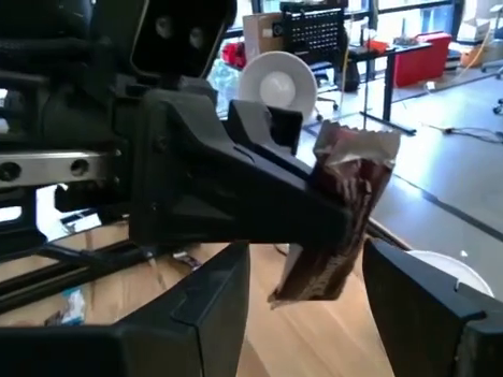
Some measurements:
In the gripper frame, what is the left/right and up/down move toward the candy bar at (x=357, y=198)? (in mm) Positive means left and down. [-16, -13]
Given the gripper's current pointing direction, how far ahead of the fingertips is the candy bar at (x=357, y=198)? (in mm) 13
